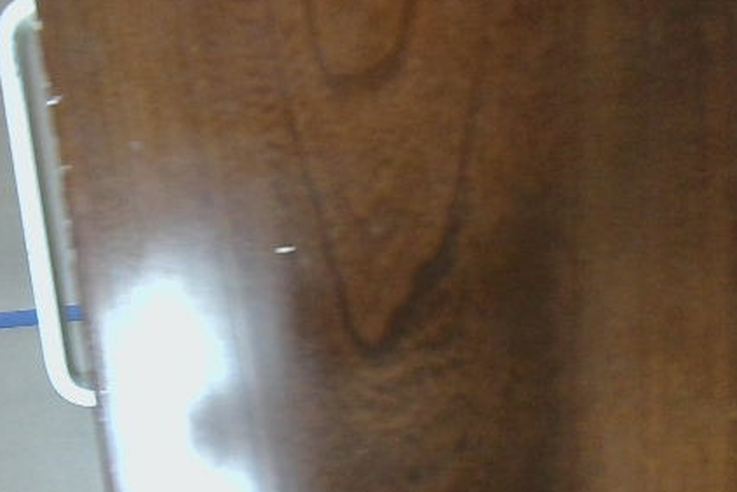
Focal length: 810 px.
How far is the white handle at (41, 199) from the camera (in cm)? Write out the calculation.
Physical size ≈ 17.3 cm
Endpoints: (11, 2), (72, 402)
Size in the image = √((72 − 11)² + (402 − 2)²) = 405 px
Depth = focal length × physical size ÷ size in the image = 810 × 17.3 ÷ 405 = 34.6 cm
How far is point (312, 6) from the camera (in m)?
0.26
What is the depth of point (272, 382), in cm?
28.2
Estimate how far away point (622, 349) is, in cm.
27.5
